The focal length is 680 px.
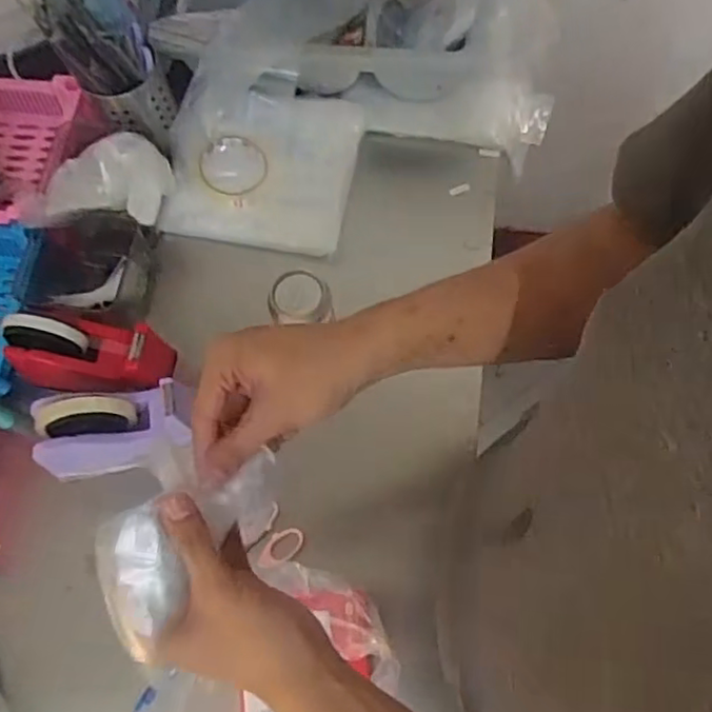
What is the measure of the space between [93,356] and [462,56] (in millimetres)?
518

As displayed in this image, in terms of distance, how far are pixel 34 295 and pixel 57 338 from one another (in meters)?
0.147

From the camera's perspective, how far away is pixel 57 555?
0.742 metres

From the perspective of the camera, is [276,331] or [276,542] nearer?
[276,331]

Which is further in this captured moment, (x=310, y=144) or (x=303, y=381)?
(x=310, y=144)

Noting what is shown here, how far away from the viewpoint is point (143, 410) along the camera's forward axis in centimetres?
67.1

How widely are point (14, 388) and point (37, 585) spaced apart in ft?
0.692

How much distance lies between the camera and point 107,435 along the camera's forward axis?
0.660 m

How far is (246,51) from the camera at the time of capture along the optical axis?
790mm

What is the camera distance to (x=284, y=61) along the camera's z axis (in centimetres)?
79.3

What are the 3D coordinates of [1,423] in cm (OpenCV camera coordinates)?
(-37.7, 7.3, 73.0)

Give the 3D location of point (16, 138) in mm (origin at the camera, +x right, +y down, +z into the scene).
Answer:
(-423, -270, 865)

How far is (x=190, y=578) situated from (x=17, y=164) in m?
0.687

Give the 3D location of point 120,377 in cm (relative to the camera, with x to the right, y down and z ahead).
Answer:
(-23.8, 2.2, 69.4)

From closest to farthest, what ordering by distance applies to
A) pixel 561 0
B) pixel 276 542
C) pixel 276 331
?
1. pixel 276 331
2. pixel 276 542
3. pixel 561 0

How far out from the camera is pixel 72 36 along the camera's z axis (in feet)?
2.210

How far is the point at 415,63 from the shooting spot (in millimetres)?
784

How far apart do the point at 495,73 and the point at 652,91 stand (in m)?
0.415

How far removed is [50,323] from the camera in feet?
2.202

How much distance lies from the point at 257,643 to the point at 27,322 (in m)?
0.448

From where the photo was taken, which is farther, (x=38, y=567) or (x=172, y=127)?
(x=172, y=127)

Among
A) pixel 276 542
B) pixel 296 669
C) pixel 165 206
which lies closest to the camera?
pixel 296 669

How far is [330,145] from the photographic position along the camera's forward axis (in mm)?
821
